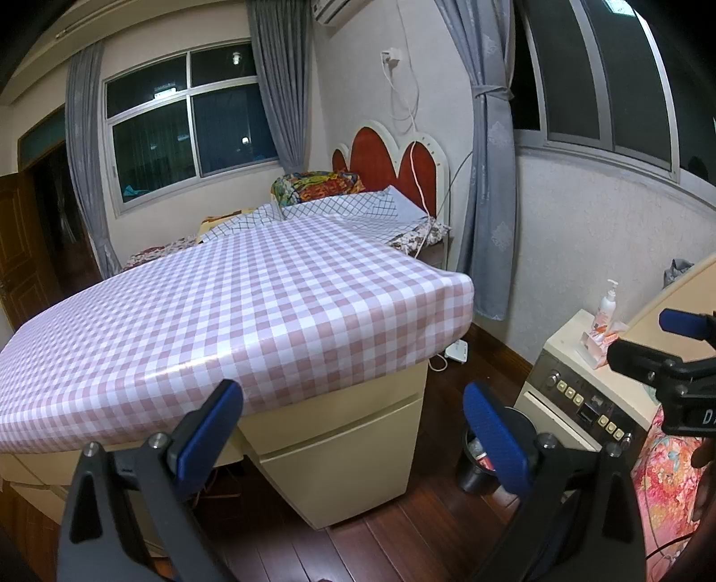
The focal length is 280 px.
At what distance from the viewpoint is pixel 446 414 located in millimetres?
967

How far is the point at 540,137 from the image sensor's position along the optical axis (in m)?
0.668

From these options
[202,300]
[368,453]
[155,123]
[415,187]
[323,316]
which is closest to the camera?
[323,316]

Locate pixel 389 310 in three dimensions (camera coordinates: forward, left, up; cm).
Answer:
(29.2, -4.3, -0.6)

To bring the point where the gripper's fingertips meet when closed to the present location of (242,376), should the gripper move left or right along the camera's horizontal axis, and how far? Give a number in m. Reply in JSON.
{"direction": "left", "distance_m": 0.103}

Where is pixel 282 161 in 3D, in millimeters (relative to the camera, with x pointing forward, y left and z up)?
(2166, 608, 1287)

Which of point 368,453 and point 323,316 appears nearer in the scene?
point 323,316

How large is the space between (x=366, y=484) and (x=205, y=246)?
675 millimetres

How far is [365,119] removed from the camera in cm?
155.5

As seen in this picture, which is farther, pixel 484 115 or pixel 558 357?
pixel 484 115

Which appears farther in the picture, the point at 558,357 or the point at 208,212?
the point at 208,212

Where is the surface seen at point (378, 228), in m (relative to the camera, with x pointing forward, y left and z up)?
(1.345, -0.147, 0.389)

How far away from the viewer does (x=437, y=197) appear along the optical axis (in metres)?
1.209

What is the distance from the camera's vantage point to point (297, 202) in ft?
5.666

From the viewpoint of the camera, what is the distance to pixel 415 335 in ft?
1.045

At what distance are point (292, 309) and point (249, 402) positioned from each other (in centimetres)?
11.0

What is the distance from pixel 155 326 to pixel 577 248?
3.711 ft

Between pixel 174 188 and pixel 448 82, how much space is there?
2.225 m

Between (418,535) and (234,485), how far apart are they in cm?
64.6

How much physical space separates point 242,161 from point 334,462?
2500mm

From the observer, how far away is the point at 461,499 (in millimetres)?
658

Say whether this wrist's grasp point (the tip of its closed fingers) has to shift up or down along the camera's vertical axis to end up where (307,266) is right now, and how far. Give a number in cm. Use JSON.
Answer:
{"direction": "up", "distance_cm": 9.2}

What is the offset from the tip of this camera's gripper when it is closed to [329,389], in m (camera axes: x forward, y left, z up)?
(0.166, 0.023, -0.060)

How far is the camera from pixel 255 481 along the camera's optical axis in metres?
0.782

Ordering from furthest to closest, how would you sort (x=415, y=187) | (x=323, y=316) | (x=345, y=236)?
(x=415, y=187) > (x=345, y=236) > (x=323, y=316)

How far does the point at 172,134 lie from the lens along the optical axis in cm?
168.0

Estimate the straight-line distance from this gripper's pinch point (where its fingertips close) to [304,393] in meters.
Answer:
0.172
